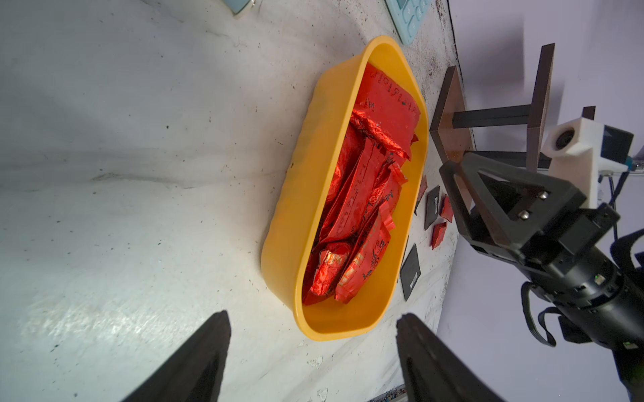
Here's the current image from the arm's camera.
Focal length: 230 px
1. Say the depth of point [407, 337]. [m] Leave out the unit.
0.091
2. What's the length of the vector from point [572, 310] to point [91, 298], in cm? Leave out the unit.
35.1
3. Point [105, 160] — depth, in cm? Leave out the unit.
12.4
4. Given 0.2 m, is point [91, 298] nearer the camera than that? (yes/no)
Yes.
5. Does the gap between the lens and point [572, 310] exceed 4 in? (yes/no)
Yes.
